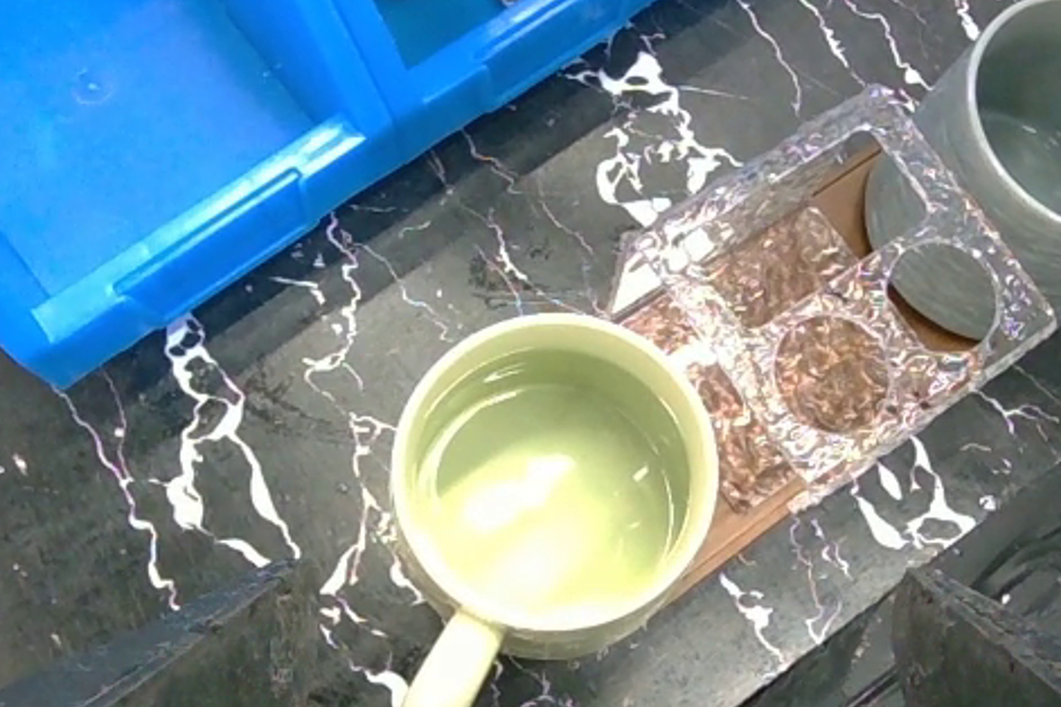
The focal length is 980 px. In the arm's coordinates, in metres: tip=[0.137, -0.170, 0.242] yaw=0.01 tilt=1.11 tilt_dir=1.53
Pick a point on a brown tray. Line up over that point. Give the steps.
Brown tray: pixel (778, 512)
Going straight down, the gripper lands at: (561, 632)
Offset right in the image ~ 0.086 m
Offset up in the image ~ 0.052 m
Image right, in the arm's axes = (cos(yaw), sin(yaw)) = (cos(0.01), sin(0.01)) = (1.000, 0.010)
Image up, in the arm's axes = (-sin(yaw), cos(yaw)) = (-0.010, 1.000)
Move = offset right * image right + offset up * image up = 0.086 * (1.000, 0.010) + 0.052 * (-0.010, 1.000) = (0.085, 0.053) m
Goal = tip + move = (0.137, -0.170) + (0.085, 0.053) = (0.222, -0.117) m
Length of the move = sqrt(0.085**2 + 0.053**2) = 0.100 m
Lined up already (within 0.02 m)? 0.100 >= 0.02, so no
